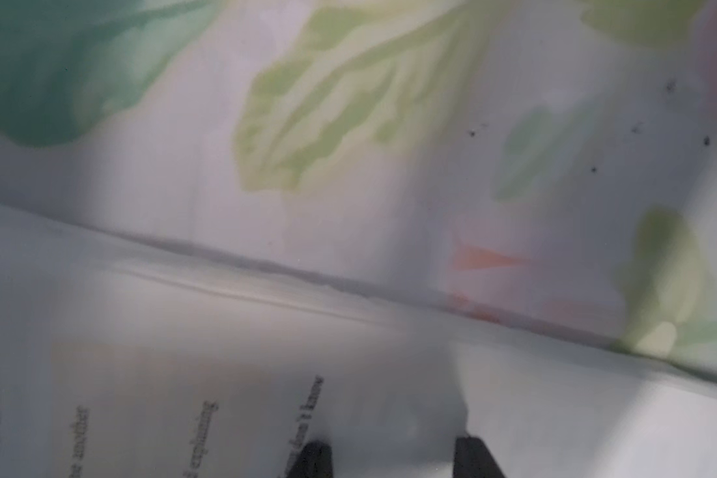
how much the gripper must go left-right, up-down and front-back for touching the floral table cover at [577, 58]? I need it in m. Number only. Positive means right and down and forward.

(0.036, -0.069, 0.025)

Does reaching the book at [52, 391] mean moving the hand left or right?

left

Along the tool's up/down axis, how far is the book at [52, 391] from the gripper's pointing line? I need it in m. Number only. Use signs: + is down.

-0.017

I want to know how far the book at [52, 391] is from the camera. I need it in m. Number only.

0.082

